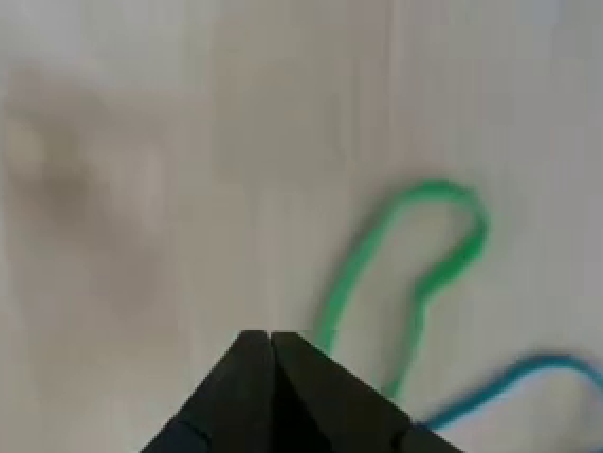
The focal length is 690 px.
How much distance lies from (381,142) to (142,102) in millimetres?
60

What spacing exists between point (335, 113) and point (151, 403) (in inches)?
3.74

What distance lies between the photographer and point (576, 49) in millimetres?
174

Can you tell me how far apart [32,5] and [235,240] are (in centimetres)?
7.7

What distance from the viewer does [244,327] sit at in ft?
0.61

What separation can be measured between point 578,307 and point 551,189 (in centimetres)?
3.4

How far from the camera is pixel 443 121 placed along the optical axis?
0.577 feet

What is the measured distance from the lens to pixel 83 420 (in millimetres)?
190

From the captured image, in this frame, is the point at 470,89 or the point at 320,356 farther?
the point at 470,89

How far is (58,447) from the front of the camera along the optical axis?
0.631 ft

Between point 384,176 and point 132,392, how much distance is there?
0.299 feet

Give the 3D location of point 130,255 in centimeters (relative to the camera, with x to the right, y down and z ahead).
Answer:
(-4.6, 0.8, 17.8)

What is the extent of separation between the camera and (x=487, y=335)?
0.635 feet

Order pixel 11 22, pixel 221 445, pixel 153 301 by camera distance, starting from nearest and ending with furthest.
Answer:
pixel 221 445 < pixel 11 22 < pixel 153 301

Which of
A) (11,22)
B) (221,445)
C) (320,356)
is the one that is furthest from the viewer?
(11,22)

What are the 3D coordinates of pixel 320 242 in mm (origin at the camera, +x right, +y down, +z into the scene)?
(4, 4, 182)

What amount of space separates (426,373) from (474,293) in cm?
2.6

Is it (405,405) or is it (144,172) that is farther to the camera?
(405,405)

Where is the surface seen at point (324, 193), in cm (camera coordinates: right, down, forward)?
(0.5, -0.8, 17.8)

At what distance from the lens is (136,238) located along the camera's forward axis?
177 millimetres

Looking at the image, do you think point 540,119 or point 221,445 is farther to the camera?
point 540,119

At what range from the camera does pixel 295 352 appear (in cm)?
9.8

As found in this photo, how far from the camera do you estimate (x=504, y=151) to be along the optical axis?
179mm
